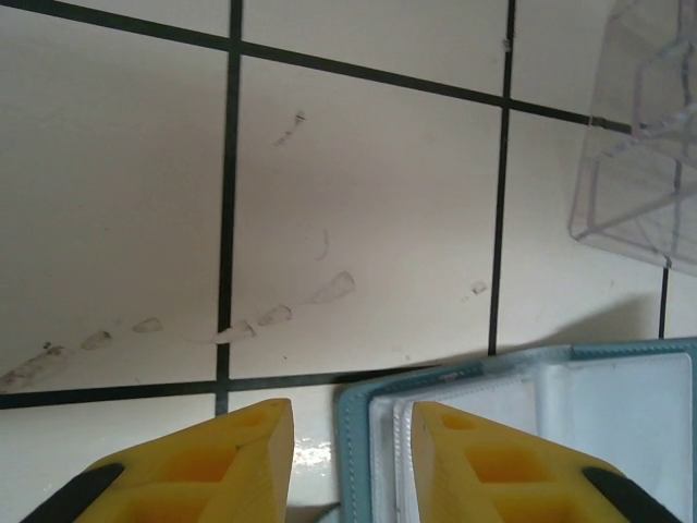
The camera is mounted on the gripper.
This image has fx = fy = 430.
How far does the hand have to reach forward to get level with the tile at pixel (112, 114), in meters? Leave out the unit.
0.051

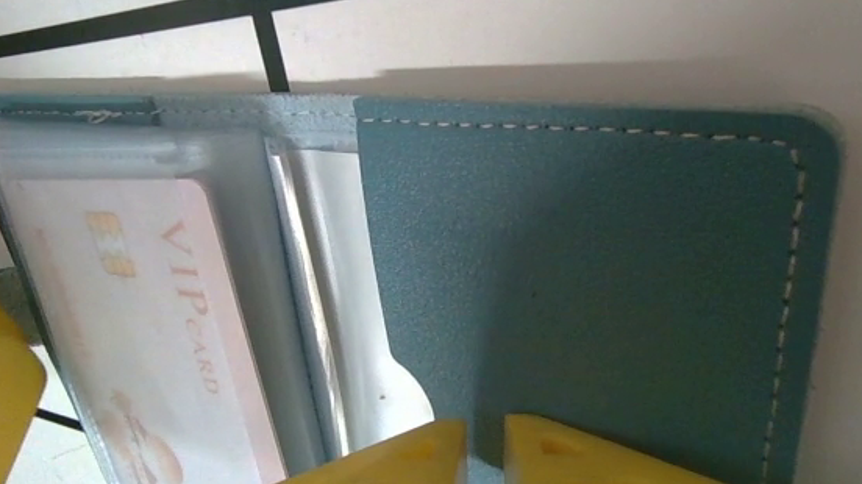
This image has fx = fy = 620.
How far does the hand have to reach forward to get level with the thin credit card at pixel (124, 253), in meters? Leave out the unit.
0.018

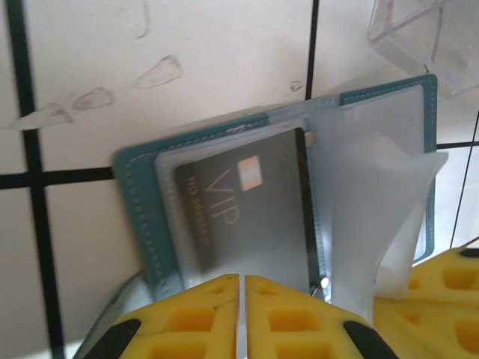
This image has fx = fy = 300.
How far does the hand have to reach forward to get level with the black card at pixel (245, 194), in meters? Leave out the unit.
0.026

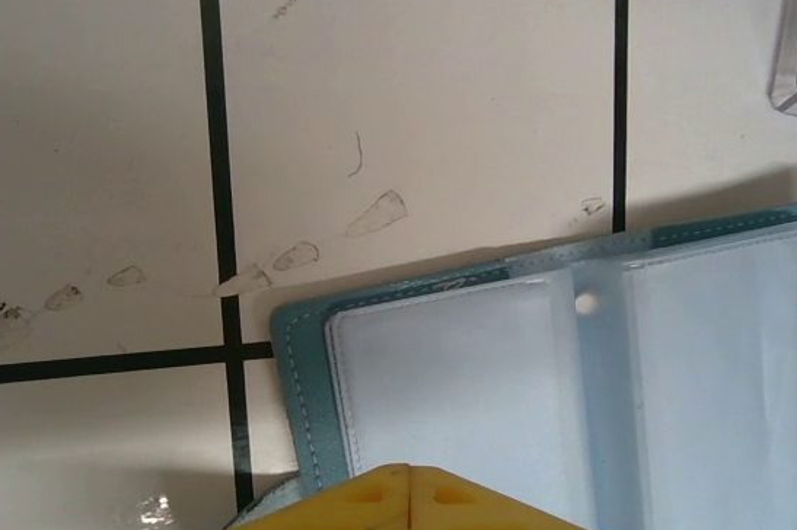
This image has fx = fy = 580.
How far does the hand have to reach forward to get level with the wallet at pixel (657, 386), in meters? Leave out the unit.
0.054

